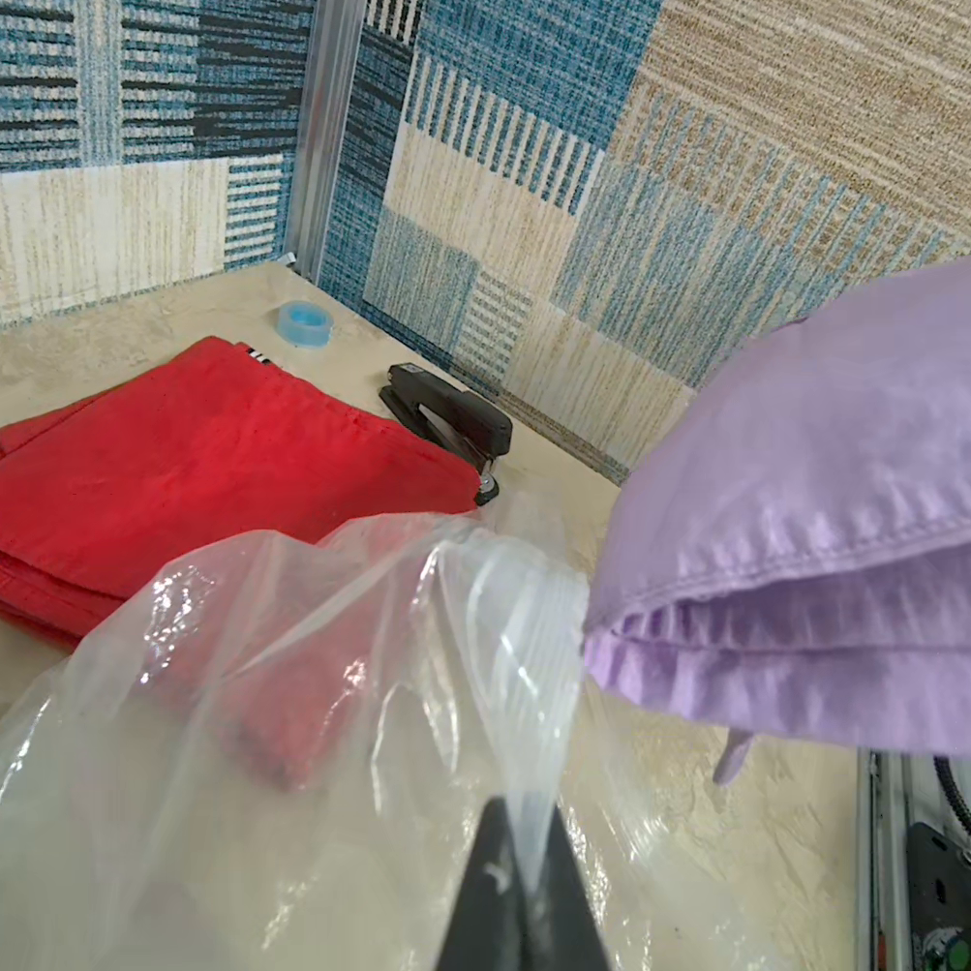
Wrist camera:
Operator: In the direction the fingers point, how far is the red trousers near (189, 485) ahead of the jaws in m? Just the number.
Robot: 0.318
Operator: Tell me whether the red trousers near (189, 485) is left or right of the end effector.
Robot: left
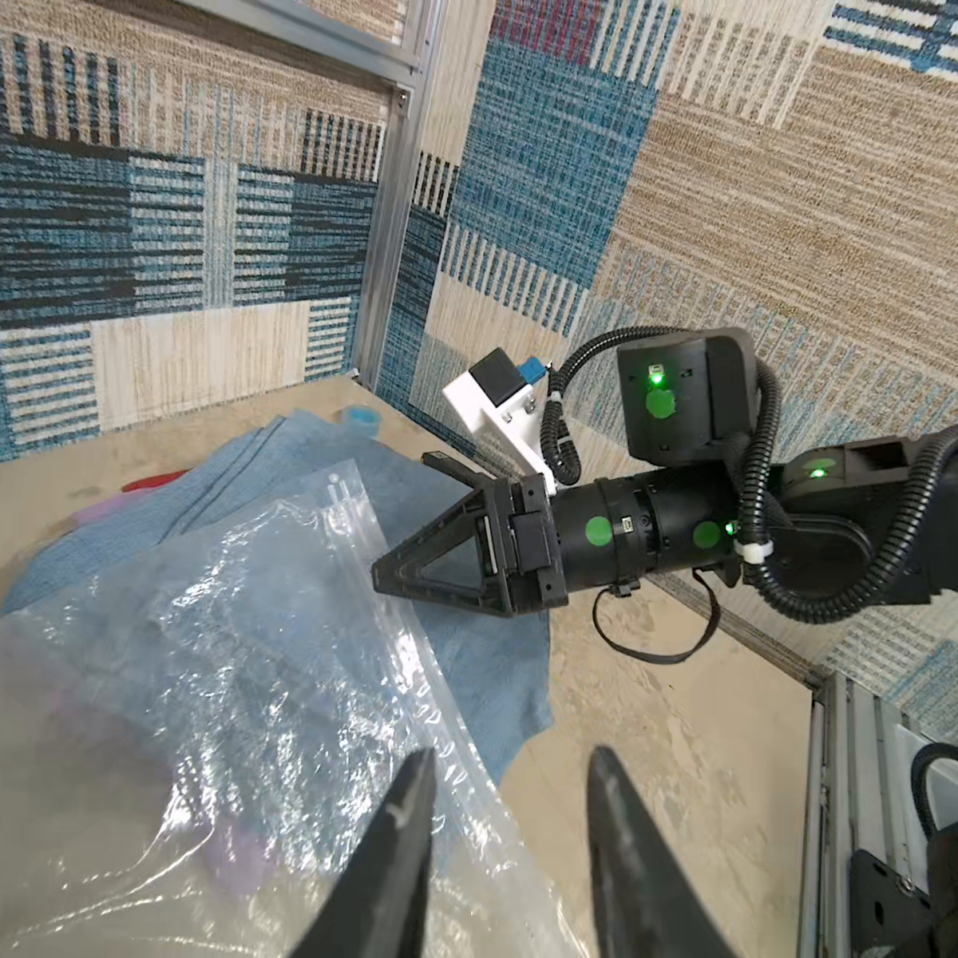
Operator: In the direction the fingers point, how far is the zip strip near (350, 522) ahead of the jaws in m? Just the number.
Robot: 0.215
Operator: Tell me whether the zip strip near (350, 522) is left or right of the end effector.
Robot: left
